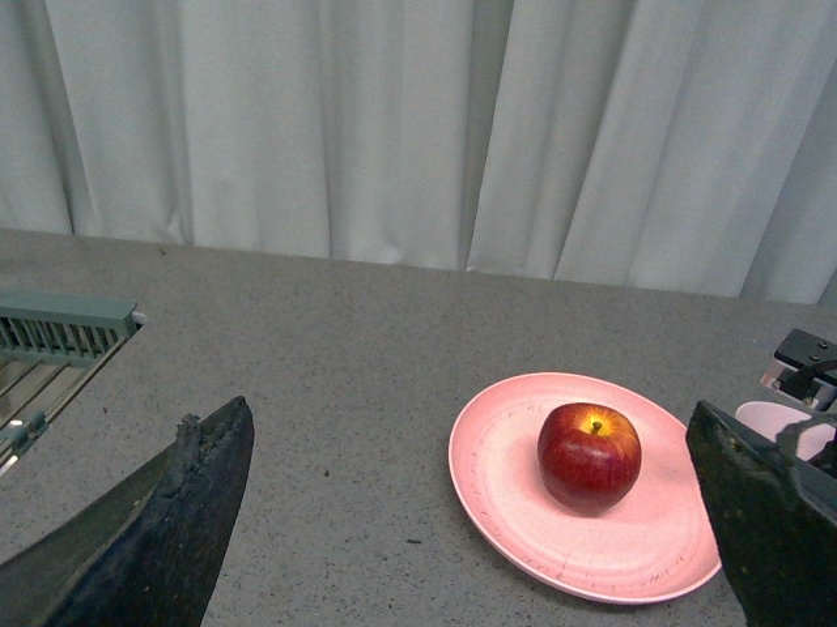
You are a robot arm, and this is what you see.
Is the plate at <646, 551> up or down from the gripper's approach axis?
down
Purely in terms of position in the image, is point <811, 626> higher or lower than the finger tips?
Lower.
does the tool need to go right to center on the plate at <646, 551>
Yes.
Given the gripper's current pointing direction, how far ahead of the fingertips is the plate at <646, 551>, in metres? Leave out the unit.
0.173
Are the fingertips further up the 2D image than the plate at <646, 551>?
Yes.
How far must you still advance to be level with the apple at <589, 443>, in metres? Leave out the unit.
0.210
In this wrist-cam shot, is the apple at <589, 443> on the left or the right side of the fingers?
right
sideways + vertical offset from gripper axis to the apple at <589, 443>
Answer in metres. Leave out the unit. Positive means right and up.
[0.117, -0.205]
